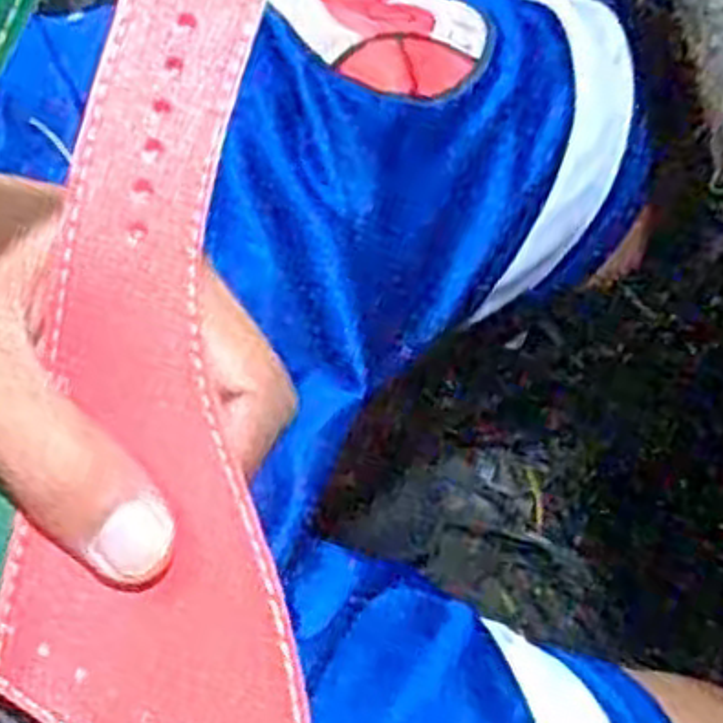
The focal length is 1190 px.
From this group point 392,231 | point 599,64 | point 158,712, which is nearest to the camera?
point 158,712

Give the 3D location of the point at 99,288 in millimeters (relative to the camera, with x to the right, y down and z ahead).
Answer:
(-55, -15, 247)

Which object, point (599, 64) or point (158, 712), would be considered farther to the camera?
point (599, 64)

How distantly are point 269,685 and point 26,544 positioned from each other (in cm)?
5.9

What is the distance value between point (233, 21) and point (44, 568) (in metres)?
0.119

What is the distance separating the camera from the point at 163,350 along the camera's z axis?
24.5cm

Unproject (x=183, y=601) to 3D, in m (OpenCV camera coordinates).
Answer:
(-0.036, 0.048, 0.234)

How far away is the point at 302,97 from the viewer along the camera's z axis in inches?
18.71

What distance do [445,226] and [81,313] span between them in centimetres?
29.4

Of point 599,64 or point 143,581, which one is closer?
point 143,581

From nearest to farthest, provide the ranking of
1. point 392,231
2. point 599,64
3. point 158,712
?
point 158,712, point 392,231, point 599,64

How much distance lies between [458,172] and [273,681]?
13.08 inches

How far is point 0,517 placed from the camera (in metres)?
0.243

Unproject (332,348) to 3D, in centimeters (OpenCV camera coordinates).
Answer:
(-1.2, -0.5, 46.7)

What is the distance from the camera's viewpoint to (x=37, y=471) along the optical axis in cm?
23.0

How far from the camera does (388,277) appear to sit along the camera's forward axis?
49.8cm

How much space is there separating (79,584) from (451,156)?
323 millimetres

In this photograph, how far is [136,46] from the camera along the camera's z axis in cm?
24.9

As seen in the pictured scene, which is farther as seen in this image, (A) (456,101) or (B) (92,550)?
(A) (456,101)

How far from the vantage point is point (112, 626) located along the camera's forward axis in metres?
0.235

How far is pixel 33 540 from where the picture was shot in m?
0.240

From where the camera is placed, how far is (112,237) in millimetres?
248
